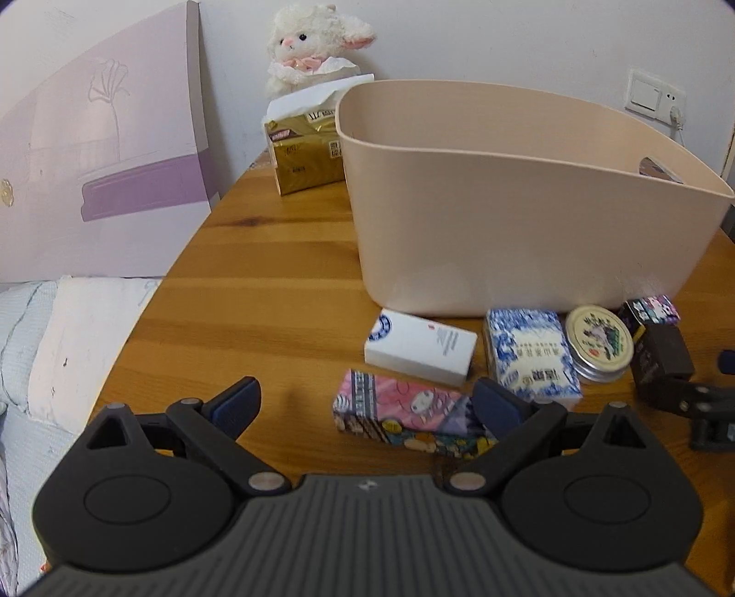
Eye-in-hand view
### Determine whether the spot at (219, 365) is positioned at a distance of less than 10 centimeters from the camera.
No

### Determine whether the spot at (319, 226) is positioned at a distance of less than 56 centimeters from the camera.
Yes

### Determine whether the spot at (289, 273) is positioned at a distance of less than 40 centimeters from the camera.
Yes

### Determine whether the spot at (613, 286) is positioned at a distance of less than 9.3 centimeters from the camera.
No

### Determine whether the spot at (297, 202) is positioned at a distance of less than 70 centimeters from the camera.
Yes

### Determine whether the spot at (468, 435) is positioned at a distance of less than 27 centimeters from the camera.
Yes

### What is the depth value of the spot at (409, 96)?
27.3 centimeters

